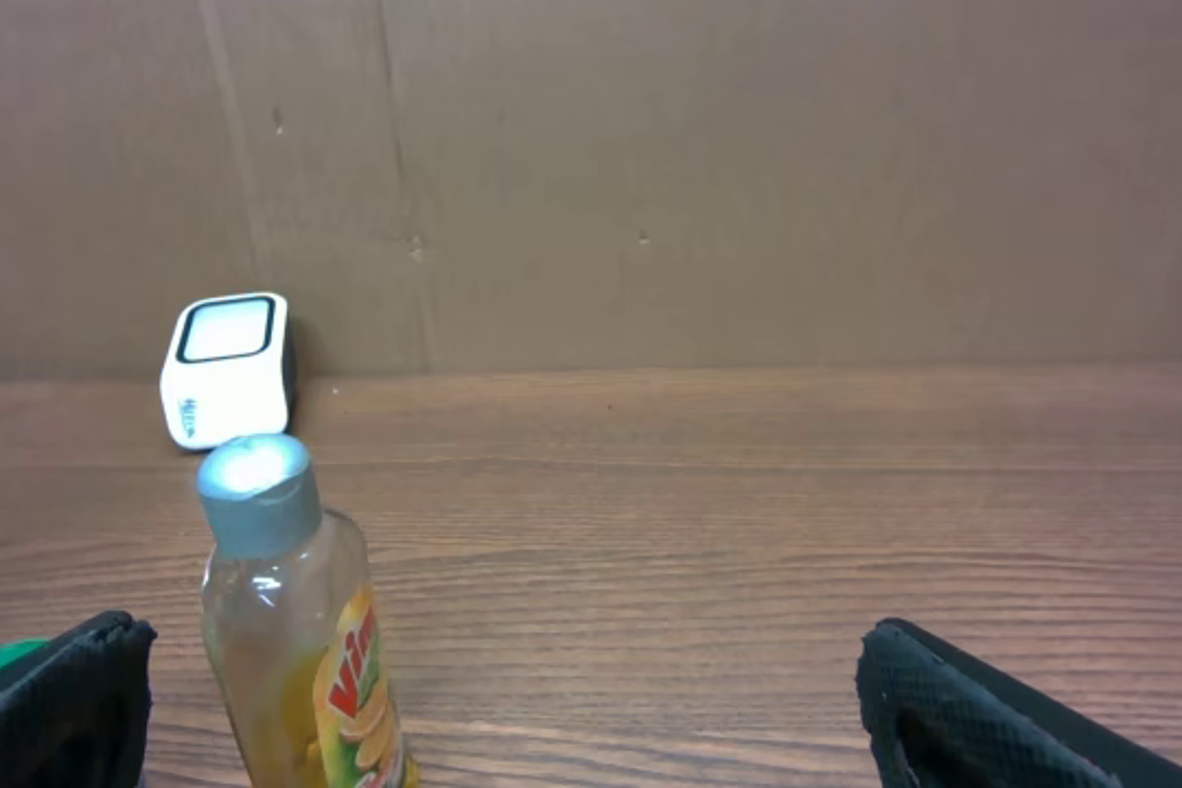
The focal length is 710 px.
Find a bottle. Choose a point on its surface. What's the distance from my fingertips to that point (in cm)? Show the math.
Where the fingertips would meet: at (519, 651), depth: about 9.5 cm
Bottle: at (292, 631), depth: about 20.2 cm
Ahead = object depth - fingertip depth = 20.2 - 9.5 = 10.7 cm
Right of the fingertips: about -6.5 cm
Down from the fingertips: about 3.4 cm
Total distance = sqrt(ahead^2 + right^2 + down^2) = sqrt(10.7^2 + (-6.5)^2 + 3.4^2) = 13.0 cm
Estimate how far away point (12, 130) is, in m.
0.612
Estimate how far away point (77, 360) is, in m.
0.708
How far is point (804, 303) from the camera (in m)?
0.593
